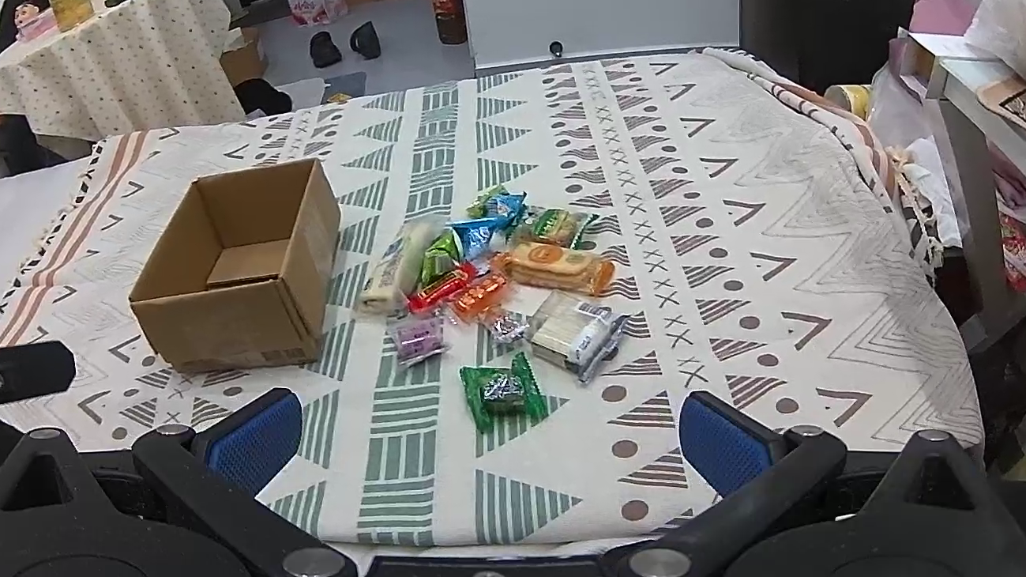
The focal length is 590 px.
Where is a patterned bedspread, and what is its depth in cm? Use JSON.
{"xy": [772, 284], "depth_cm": 46.1}
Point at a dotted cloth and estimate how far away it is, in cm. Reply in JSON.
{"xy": [140, 64], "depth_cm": 96.5}
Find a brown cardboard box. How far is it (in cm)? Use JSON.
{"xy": [263, 310], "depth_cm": 43.2}
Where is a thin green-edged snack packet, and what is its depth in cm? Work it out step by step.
Location: (495, 392)
Edges: (468, 402), (536, 383)
Size in the image = √((536 - 468)² + (402 - 383)²) = 71 px
Physical size ≈ 5.1 cm
Distance from the camera = focal length × physical size / size in the image = 590 × 5.1 / 71 = 42.4 cm
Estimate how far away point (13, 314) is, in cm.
61.6
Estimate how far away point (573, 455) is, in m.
0.381
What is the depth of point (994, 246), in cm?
42.5
